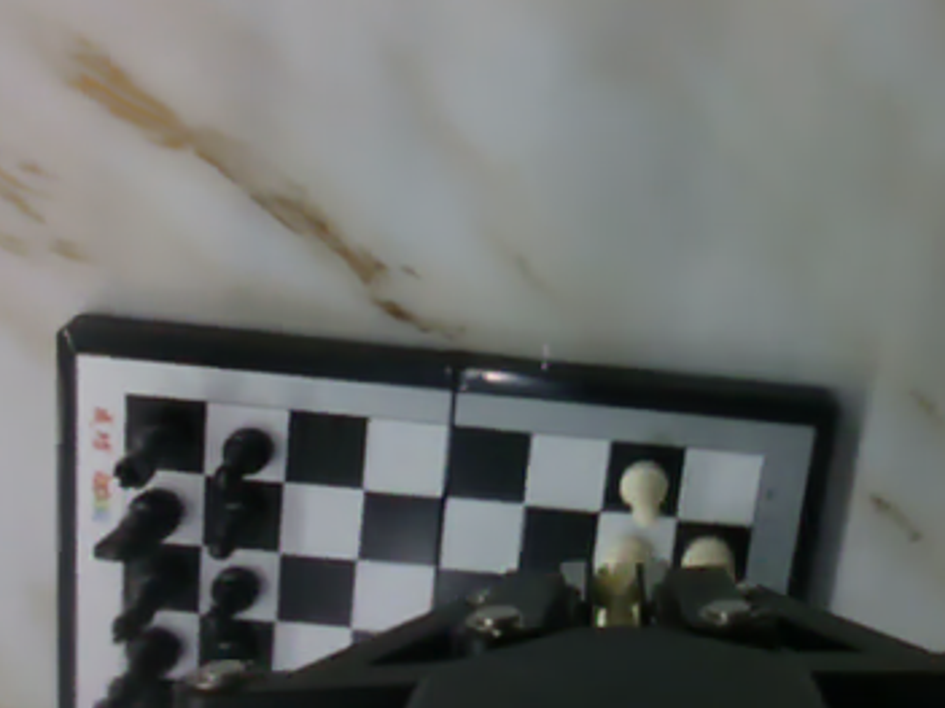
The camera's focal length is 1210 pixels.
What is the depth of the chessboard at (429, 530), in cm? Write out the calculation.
True span ≈ 21.2 cm
Opposite edges: (63, 530), (811, 530)
Span in the image = 811 - 63 = 748 px
Distance = focal length × true span / span in the image = 1210 × 21.2 / 748 = 34.3 cm
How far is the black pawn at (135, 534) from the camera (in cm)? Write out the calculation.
True span ≈ 2.4 cm
Opposite edges: (114, 558), (171, 494)
Span in the image = √((171 - 114)² + (558 - 494)²) = 86 px
Distance = focal length × true span / span in the image = 1210 × 2.4 / 86 = 33.8 cm
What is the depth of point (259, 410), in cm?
33.4
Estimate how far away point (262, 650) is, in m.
0.353
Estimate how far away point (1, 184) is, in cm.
33.1
